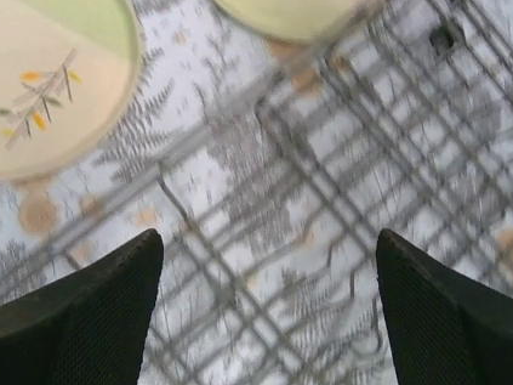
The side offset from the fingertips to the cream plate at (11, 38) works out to 20.6 centimeters left.
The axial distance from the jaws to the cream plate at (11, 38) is 24.2 centimeters.
